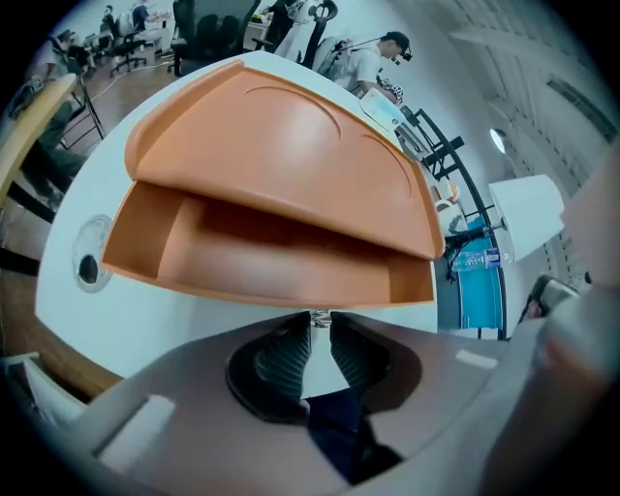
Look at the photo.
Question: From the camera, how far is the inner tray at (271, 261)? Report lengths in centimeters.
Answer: That's 11.3 cm.

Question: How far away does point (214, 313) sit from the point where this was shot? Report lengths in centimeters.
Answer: Roughly 8.9 cm.

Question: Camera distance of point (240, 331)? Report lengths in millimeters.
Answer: About 66 mm from the camera.

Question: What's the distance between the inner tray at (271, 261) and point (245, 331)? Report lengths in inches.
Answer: About 2.3 in.

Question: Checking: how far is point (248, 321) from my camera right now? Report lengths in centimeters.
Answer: Point (248, 321) sits about 9.9 cm away.

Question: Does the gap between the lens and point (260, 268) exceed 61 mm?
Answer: Yes.

